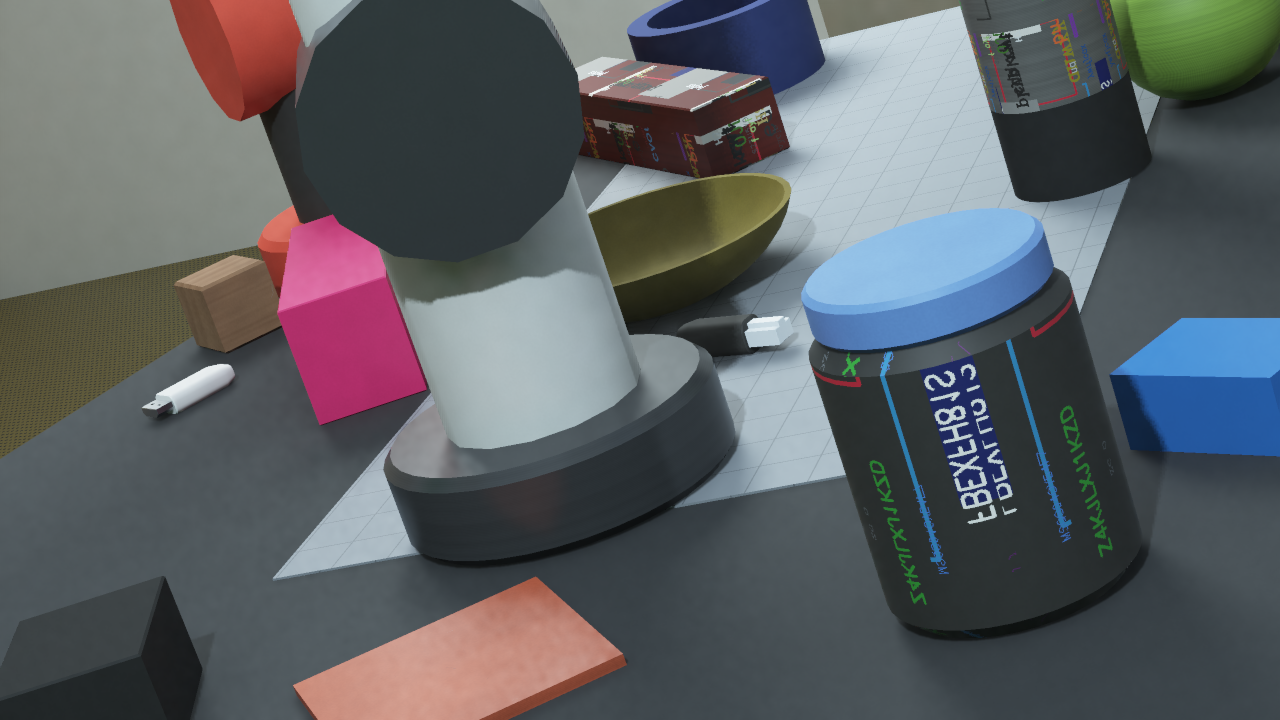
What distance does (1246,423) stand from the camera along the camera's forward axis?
0.88 m

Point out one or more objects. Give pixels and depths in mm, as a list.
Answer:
- plug (736, 333): 1118 mm
- box (677, 117): 1388 mm

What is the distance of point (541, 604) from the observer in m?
0.94

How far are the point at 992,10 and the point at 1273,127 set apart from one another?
13.2 cm

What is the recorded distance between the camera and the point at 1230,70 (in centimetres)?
122.1

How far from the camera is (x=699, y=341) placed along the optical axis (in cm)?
113.0

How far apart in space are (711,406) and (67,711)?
0.25 m

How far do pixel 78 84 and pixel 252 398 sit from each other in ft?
12.83

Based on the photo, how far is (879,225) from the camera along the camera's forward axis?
4.035ft

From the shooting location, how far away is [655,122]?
141.4 centimetres

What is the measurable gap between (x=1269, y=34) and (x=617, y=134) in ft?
1.22

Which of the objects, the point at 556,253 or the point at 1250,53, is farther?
the point at 1250,53

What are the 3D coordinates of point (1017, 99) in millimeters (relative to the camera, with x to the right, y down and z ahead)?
(157, -108, 1171)

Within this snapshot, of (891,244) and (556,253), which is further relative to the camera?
(556,253)

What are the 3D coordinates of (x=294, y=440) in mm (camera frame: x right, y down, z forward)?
(-148, 35, 1211)

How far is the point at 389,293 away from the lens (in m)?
1.20

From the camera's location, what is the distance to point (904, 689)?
80.8cm

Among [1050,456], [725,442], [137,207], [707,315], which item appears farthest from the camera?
[137,207]
